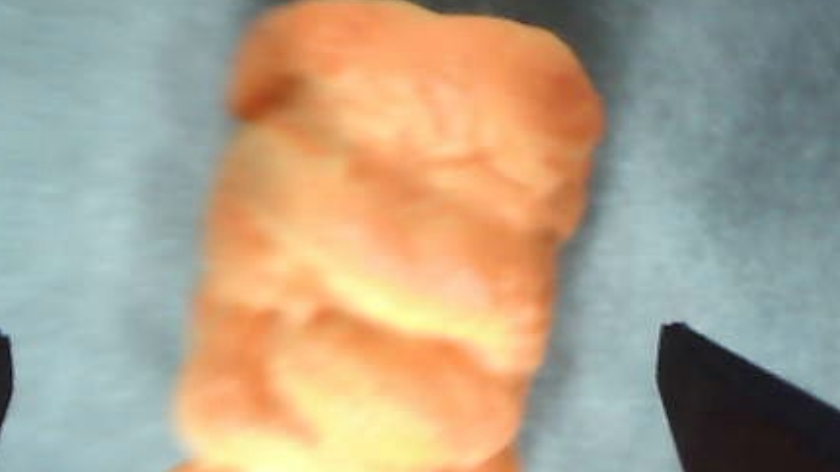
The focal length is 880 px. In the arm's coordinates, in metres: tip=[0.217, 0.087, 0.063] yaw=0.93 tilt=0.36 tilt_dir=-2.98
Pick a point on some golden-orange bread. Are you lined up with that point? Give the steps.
Golden-orange bread: at (398, 203)
Where the gripper would land: (340, 354)
Gap right in the image ≈ 0.007 m
Gap up in the image ≈ 0.022 m
Image right, in the arm's axes = (cos(yaw), sin(yaw)) = (cos(0.93), sin(0.93)) = (0.598, 0.802)
Image up, in the arm's axes = (-sin(yaw), cos(yaw)) = (-0.802, 0.598)
Move = gap right × image right + gap up × image up = 0.007 × (0.598, 0.802) + 0.022 × (-0.802, 0.598) = (-0.013, 0.019) m
Target = tip + move = (0.217, 0.087) + (-0.013, 0.019) = (0.204, 0.106) m
Length of the move = √((-0.013)² + 0.019²) = 0.023 m
Lined up (within 0.02 m)? 0.023 ≥ 0.02, so no
